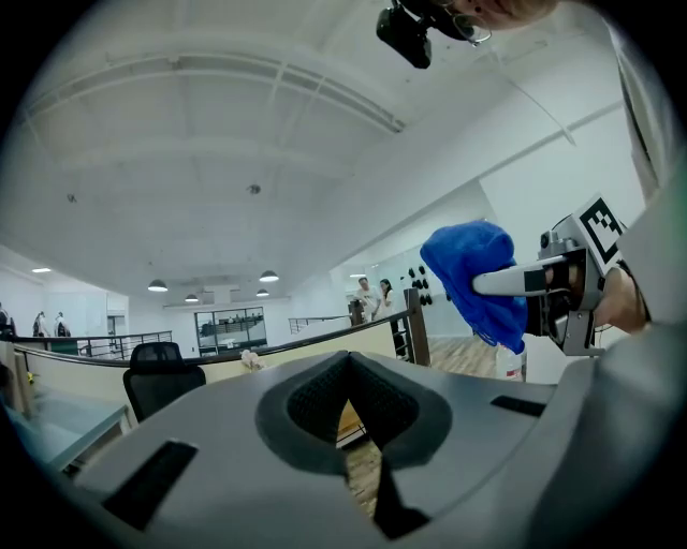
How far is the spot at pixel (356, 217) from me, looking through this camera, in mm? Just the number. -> 2720
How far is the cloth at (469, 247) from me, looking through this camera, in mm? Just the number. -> 140
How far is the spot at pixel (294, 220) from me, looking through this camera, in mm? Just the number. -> 3703
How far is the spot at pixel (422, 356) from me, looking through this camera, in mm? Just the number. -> 1855
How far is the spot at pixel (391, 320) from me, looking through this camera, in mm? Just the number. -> 1650
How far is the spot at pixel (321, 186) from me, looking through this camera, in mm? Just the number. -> 2968
